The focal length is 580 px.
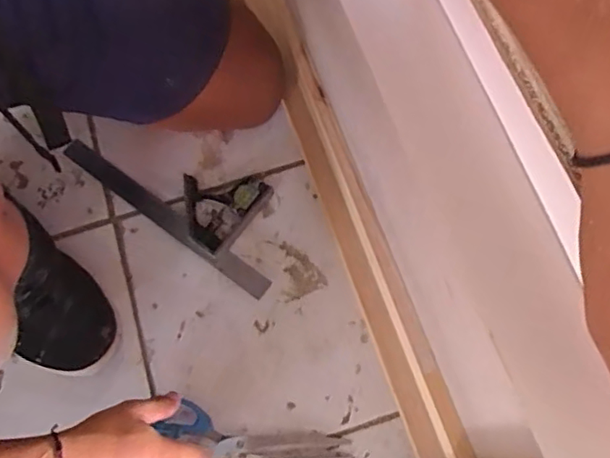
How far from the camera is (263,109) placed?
650 millimetres

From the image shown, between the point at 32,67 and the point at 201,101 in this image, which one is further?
the point at 201,101

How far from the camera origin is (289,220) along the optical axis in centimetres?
66.4

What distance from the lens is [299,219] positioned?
0.665 meters

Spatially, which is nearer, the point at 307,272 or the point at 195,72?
the point at 195,72

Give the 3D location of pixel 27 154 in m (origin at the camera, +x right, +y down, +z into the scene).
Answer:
(-0.334, -0.089, 0.697)

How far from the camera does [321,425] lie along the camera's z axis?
586mm

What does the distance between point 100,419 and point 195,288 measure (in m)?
0.190

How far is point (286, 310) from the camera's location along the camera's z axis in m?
0.629

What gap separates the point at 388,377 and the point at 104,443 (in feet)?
0.934

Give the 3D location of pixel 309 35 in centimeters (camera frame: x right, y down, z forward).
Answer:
(0.5, -21.1, 63.1)

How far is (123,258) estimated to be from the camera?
650 mm

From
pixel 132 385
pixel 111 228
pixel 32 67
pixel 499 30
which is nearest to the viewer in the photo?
pixel 499 30

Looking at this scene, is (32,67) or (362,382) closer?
(32,67)

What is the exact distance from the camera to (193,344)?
61.9cm

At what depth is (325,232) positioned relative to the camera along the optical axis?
0.658m

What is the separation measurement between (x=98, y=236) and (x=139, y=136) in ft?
0.441

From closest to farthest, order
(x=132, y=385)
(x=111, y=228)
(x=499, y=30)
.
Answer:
(x=499, y=30), (x=132, y=385), (x=111, y=228)

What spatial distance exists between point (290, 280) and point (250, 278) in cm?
4.4

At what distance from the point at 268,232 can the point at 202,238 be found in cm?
7.3

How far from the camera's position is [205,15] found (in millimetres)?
559

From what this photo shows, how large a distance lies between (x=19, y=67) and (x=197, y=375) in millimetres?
342

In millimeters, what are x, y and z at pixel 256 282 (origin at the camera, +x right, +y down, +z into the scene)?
(-53, 58, 629)
